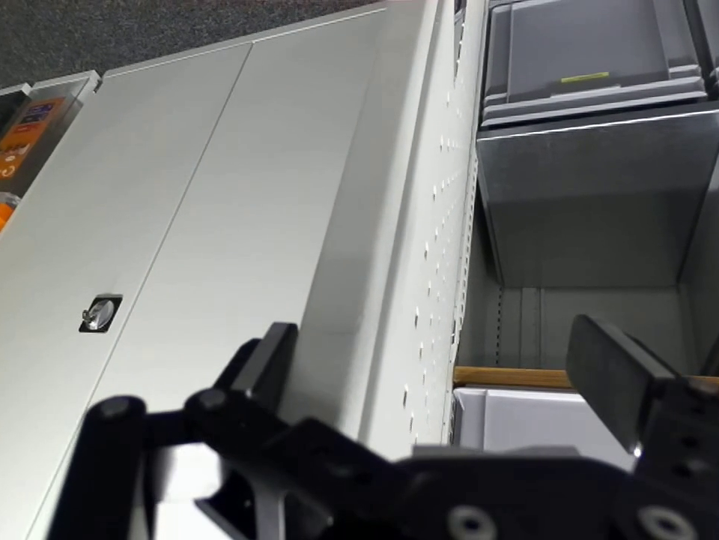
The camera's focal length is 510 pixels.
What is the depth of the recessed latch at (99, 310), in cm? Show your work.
Real size ~ 9.0 cm
Endpoints: (90, 332), (107, 295)
Size in the image = sqrt((107 - 90)**2 + (332 - 295)**2) = 41 px
Distance = focal length * real size / size in the image = 510 * 9.0 / 41 = 112.0 cm
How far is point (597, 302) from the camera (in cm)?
138.3
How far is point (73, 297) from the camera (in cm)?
121.6
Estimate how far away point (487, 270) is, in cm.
142.5
